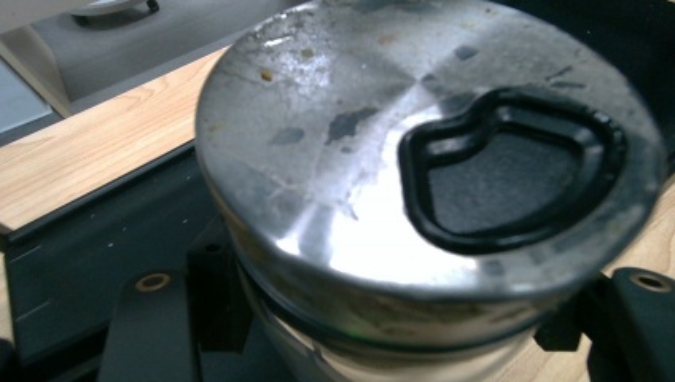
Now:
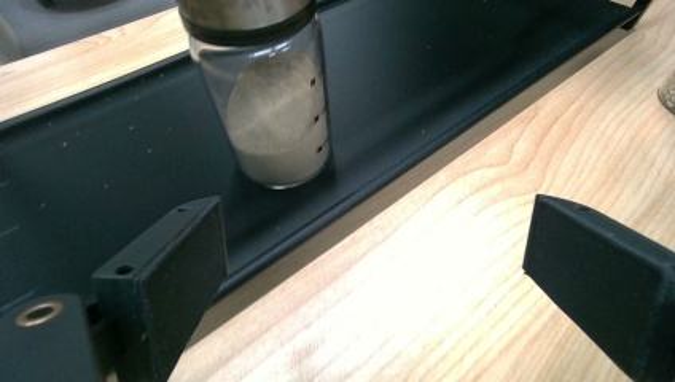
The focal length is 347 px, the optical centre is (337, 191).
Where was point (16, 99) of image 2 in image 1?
[55, 174]
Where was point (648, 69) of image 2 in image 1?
out of view
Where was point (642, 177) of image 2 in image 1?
out of view
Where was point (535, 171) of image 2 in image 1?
out of view
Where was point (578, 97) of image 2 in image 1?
out of view
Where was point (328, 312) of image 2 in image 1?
out of view
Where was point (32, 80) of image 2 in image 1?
[72, 148]
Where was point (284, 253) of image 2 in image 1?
out of view
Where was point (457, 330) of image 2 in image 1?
out of view
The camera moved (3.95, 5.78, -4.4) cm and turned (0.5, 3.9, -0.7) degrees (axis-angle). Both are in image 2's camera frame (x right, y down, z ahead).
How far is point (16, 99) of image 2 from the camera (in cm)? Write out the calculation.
In image 1: (55, 174)
Lens distortion: small
With the camera's turn undone = (55, 174) rotated by (-0.5, -3.9, 0.7) degrees = (14, 172)
Shift in y = 172 − 99 = 73 px
Pixels from centre = 172 − 191 = -19 px
Depth = (focal length × move down − pixels from centre × move ahead) ÷ shift = (347 × 5.78 − (-19) × (-4.4)) ÷ 73 = (2005.66 − 83.6) ÷ 73 = 1922.06 ÷ 73 = 26.3 cm
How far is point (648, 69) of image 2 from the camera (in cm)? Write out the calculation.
In image 1: out of view, so can't triangulate
Depth by eye ≈ 25.6 cm
